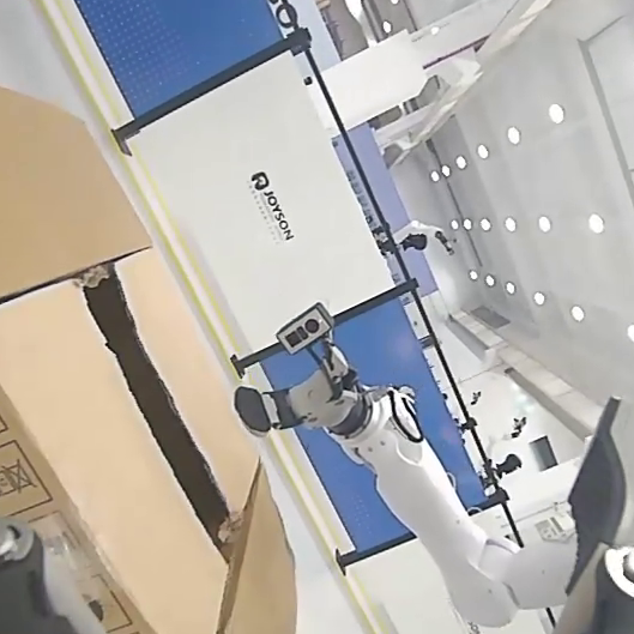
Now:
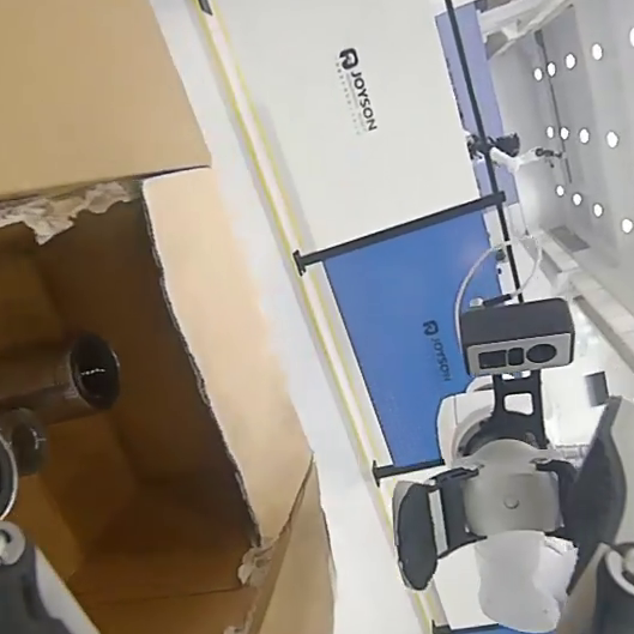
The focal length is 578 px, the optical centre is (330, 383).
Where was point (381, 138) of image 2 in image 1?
[298, 245]
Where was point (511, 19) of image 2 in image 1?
[402, 133]
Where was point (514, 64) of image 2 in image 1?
[413, 170]
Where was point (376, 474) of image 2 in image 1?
[341, 562]
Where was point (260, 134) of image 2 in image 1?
[189, 254]
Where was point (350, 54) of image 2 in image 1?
[261, 177]
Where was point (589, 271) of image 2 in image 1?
[513, 344]
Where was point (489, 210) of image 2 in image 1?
[406, 299]
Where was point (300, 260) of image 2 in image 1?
[238, 363]
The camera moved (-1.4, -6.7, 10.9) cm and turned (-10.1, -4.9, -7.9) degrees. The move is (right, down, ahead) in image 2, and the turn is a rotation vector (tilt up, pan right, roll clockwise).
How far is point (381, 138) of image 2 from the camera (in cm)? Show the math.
Match in image 1: (298, 245)
Lens distortion: small
Without the rotation = (298, 245) rotated by (10.1, 4.9, 7.9) degrees = (375, 132)
Shift in x = 375 - 381 = -6 px, too small to triangulate
Depth by eye ~ 286.4 cm
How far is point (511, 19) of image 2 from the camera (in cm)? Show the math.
Match in image 1: (402, 133)
Lens distortion: too large to triangulate
Depth by eye ~ 643.3 cm
